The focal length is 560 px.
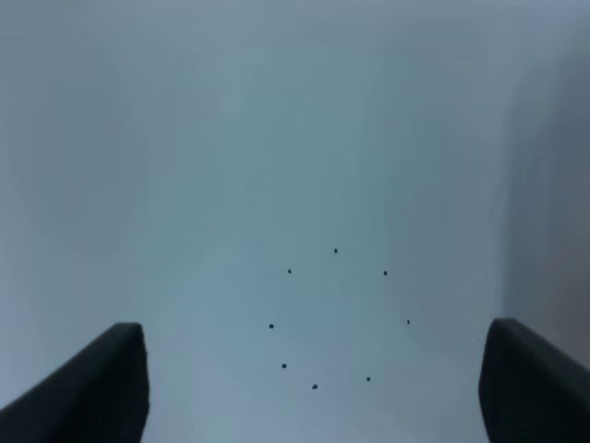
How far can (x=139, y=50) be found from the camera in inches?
13.83

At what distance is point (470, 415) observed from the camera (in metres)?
0.354

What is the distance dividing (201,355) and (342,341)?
0.092 meters

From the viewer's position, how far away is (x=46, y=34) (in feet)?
1.166

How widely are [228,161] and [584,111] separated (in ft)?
0.703

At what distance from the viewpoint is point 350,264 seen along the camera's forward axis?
0.352 meters

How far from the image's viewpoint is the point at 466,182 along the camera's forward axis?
34.2 centimetres

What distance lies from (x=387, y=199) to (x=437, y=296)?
68mm

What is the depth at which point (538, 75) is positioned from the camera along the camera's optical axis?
1.092 ft

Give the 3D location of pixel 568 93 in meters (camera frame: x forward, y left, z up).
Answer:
(0.332, -0.161, 0.073)

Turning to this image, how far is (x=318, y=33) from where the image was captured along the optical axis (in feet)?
1.119

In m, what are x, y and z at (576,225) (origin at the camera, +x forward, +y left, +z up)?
(0.338, -0.169, -0.004)

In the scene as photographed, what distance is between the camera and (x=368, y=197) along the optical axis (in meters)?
0.347

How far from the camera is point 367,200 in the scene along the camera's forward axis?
0.347m

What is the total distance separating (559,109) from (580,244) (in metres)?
0.081

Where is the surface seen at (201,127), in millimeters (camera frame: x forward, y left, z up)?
(352, 58, 57)

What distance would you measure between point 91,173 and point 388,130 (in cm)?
18.9

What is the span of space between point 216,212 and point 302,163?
6.3 centimetres
